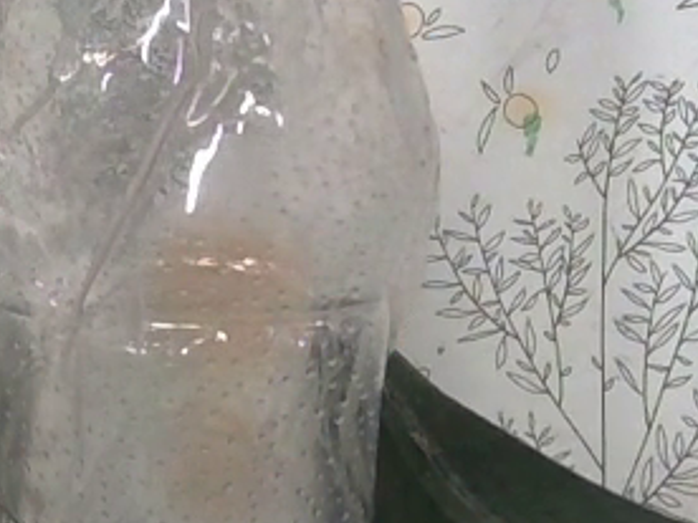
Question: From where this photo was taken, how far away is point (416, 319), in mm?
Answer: Roughly 245 mm.

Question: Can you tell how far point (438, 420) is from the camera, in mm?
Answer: Roughly 104 mm.

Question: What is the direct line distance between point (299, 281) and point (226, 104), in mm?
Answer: Roughly 17 mm.

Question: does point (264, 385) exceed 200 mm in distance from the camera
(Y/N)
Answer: N.

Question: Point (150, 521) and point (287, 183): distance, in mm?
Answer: Roughly 33 mm.

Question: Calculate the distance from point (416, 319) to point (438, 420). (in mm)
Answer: Roughly 141 mm.

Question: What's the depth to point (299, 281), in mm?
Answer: Roughly 89 mm.

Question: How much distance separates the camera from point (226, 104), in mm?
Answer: Roughly 86 mm.

